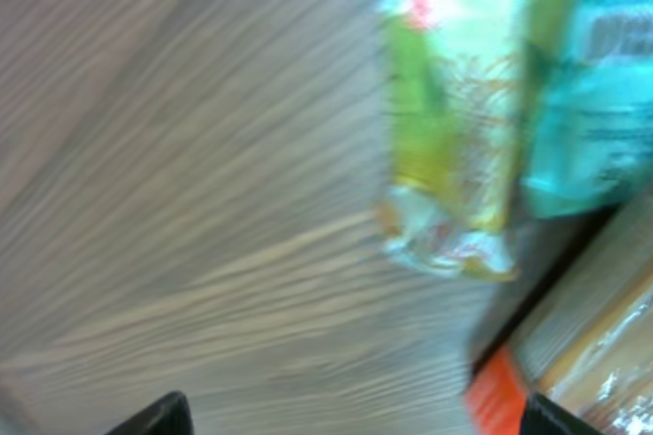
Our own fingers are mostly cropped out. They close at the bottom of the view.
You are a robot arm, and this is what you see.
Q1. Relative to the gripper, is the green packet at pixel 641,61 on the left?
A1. no

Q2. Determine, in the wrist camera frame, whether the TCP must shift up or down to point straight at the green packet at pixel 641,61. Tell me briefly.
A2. Should be up.

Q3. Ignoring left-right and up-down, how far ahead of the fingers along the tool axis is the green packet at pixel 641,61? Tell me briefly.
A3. Around 3 in forward.

